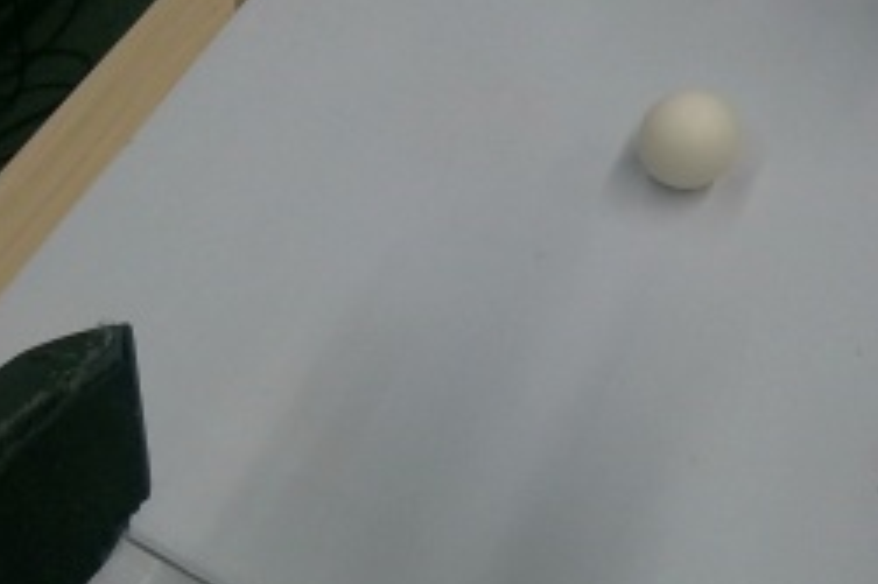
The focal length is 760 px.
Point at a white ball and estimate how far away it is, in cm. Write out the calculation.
Pixel: (687, 134)
Edges: (638, 139), (739, 139)
Size in pixels = 739 - 638 = 101 px
Real size ≈ 4.0 cm
Distance from the camera = focal length · real size / size in pixels = 760 · 4.0 / 101 = 30.1 cm
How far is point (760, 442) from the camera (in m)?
0.269
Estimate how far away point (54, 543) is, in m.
0.070
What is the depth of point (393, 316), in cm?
33.3
